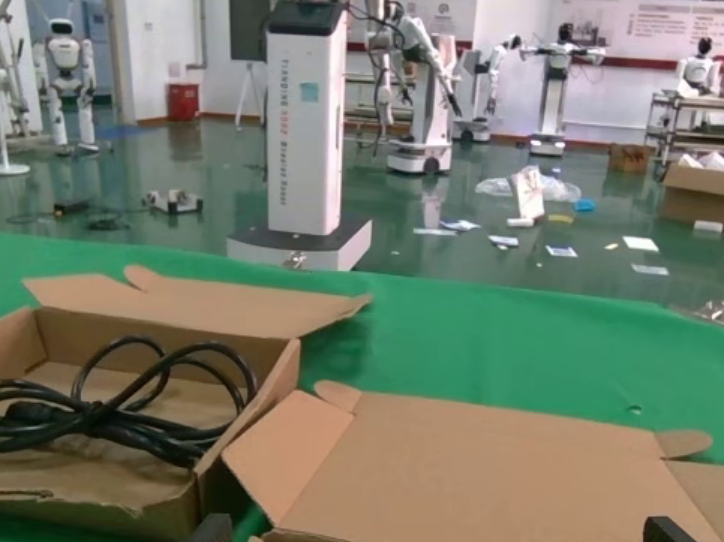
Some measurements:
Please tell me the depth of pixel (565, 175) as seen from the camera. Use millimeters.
5723 millimeters.
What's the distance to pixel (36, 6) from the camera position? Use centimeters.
522.2 centimeters.
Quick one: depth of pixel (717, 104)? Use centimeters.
556.5 centimeters.
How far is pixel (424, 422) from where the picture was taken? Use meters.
0.447 meters.
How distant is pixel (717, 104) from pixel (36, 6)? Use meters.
6.312 meters.
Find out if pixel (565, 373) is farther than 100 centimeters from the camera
No.
